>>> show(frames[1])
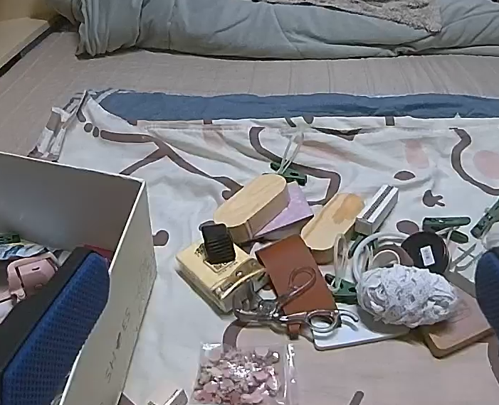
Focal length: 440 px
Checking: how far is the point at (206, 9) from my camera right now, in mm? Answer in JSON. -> {"answer_mm": 758}
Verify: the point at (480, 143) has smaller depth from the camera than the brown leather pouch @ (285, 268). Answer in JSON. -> {"answer": false}
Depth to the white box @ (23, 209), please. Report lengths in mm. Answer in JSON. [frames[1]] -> {"answer_mm": 414}
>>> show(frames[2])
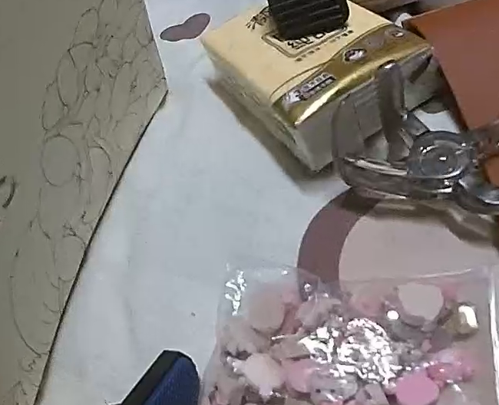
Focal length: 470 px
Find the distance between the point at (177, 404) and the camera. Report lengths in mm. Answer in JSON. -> {"answer_mm": 101}
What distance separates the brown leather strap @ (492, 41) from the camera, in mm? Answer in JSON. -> {"answer_mm": 134}
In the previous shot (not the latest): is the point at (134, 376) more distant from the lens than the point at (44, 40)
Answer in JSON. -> {"answer": false}
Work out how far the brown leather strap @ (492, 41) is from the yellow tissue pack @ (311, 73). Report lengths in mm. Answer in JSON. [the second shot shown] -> {"answer_mm": 62}
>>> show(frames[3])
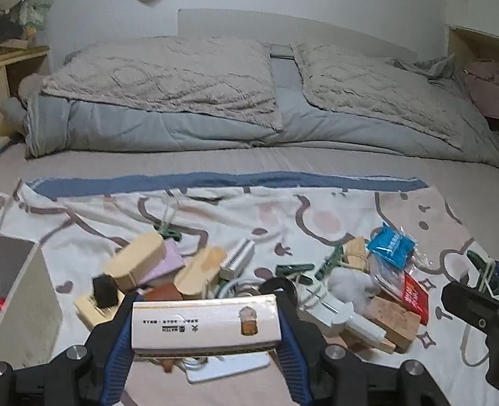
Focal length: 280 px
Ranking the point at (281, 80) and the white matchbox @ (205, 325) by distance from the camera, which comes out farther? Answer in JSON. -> {"answer": "point at (281, 80)"}
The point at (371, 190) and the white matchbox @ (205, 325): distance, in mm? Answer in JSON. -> {"answer_mm": 545}
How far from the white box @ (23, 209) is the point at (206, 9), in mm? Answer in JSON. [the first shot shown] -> {"answer_mm": 527}
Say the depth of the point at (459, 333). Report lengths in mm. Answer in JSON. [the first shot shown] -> {"answer_mm": 330}
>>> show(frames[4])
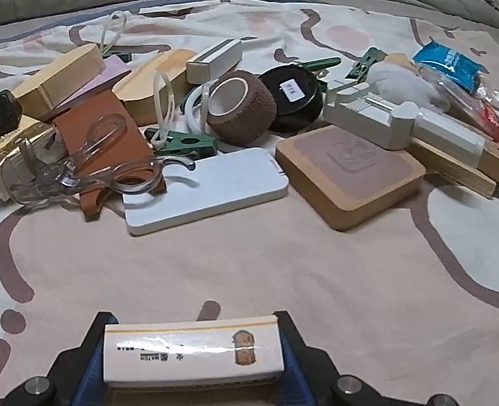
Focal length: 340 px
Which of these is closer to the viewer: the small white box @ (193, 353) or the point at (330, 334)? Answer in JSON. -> {"answer": "small white box @ (193, 353)"}
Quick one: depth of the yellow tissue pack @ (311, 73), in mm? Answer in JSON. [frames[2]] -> {"answer_mm": 137}
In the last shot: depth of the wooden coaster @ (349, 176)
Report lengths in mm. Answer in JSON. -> {"answer_mm": 172}
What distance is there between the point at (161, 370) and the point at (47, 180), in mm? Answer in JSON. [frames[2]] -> {"answer_mm": 65}
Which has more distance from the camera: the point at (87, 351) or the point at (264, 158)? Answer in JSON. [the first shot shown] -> {"answer": "point at (264, 158)"}
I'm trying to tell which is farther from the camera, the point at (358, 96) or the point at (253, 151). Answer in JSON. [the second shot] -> {"answer": "point at (253, 151)"}
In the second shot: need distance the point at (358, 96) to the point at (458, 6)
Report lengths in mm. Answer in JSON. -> {"answer_mm": 61}
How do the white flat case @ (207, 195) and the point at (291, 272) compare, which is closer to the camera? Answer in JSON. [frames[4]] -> {"answer": "point at (291, 272)"}
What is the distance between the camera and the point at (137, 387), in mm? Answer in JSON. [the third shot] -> {"answer_mm": 208}
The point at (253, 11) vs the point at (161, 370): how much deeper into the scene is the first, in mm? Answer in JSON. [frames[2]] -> {"answer_mm": 71}
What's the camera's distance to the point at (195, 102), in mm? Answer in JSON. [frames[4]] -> {"answer_mm": 224}
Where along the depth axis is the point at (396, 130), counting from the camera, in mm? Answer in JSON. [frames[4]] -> {"answer_mm": 184}
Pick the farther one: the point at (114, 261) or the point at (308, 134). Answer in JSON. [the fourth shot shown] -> {"answer": "point at (308, 134)"}
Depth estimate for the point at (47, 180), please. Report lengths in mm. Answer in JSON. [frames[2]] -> {"answer_mm": 131}
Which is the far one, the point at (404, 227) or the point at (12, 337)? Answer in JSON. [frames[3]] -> {"answer": "point at (404, 227)"}
